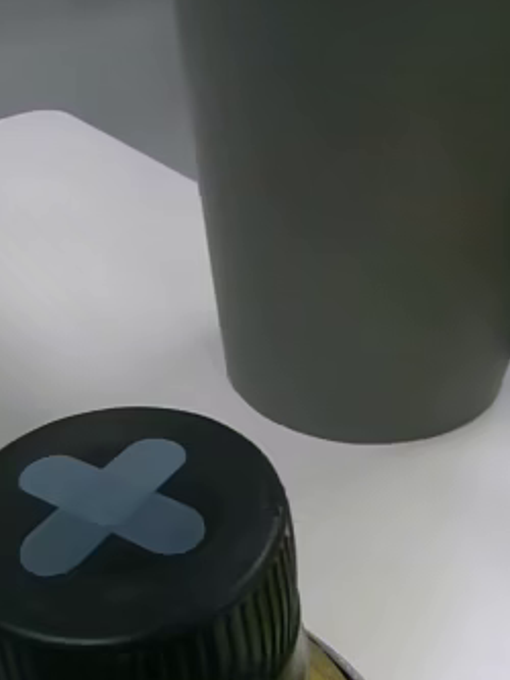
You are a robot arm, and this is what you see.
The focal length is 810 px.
Looking at this photo, would you say point (478, 629) is nearer to the camera than point (325, 466)? Format: JSON

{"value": true}

Can you tell how far point (198, 297) is from the camera, in cm? Format: JSON

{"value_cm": 54.1}

How far does the camera sit from point (307, 54), in cm? Format: JSON

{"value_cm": 30.3}

Depth of point (235, 376) from the viewer, in cm? Format: JSON

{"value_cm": 44.9}

Can you tell if point (500, 299) is more than 16 cm away from the camera? Format: JSON

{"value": true}

Length of the straight line joining point (325, 466) and point (198, 297), in cm? Format: JSON

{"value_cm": 18.3}

Looking at this photo, what's the depth of point (47, 56), in cm? Format: JSON

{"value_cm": 175.8}

